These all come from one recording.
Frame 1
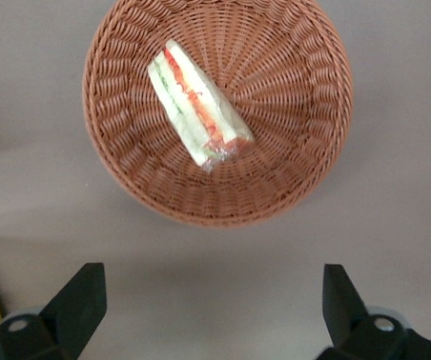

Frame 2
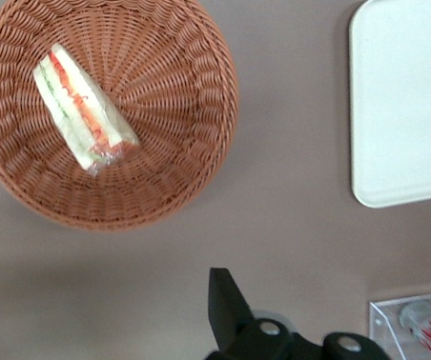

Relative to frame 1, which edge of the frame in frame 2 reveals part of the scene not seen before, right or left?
Right

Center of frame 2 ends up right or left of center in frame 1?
Right

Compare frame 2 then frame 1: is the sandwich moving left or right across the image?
Right

